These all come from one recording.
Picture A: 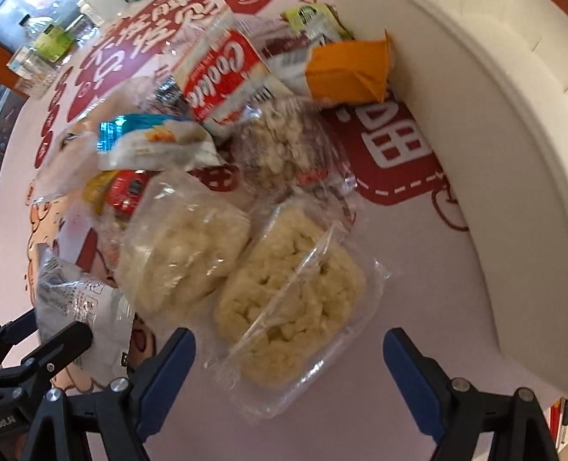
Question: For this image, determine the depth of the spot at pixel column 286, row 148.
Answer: Approximately 4.8 inches.

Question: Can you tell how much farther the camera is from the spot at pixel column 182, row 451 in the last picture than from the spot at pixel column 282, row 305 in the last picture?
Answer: Approximately 0.8 inches.

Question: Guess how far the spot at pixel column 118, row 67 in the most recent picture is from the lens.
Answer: Close to 9.3 inches.

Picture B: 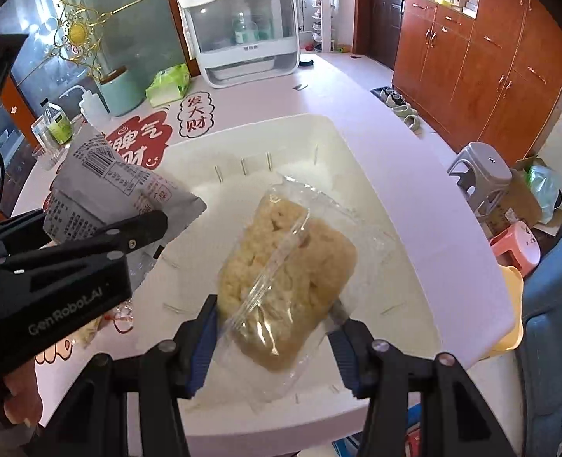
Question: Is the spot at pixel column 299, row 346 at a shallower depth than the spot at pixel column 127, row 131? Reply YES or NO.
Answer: YES

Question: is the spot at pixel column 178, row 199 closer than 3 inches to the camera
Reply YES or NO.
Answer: NO

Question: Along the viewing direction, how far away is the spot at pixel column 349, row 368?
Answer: That's 2.9 inches.

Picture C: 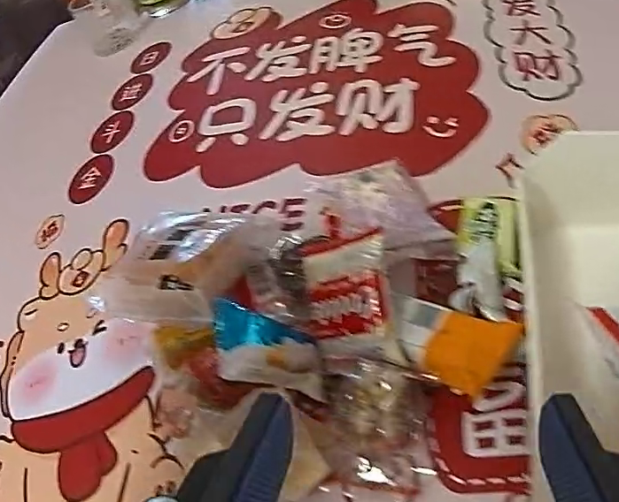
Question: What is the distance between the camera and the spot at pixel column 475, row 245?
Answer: About 13.3 inches.

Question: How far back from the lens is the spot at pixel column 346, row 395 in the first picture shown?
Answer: Around 4.7 inches.

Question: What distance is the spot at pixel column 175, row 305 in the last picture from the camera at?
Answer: It's roughly 12.7 inches from the lens.

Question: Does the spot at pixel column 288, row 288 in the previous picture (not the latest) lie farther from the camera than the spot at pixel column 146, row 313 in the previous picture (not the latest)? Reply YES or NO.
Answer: NO

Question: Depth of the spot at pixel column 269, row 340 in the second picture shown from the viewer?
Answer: Estimated at 3.9 inches.

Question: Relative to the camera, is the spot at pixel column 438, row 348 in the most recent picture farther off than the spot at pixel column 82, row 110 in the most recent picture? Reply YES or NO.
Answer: NO

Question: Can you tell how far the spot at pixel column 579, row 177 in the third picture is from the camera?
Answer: I'd say 11.9 inches.

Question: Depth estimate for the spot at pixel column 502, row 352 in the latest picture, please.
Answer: Looks like 10.4 inches.

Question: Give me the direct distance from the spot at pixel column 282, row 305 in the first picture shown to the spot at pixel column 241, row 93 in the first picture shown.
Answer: Roughly 4.4 inches in a straight line.

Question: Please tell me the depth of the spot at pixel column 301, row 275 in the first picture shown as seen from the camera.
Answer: 4.2 inches.

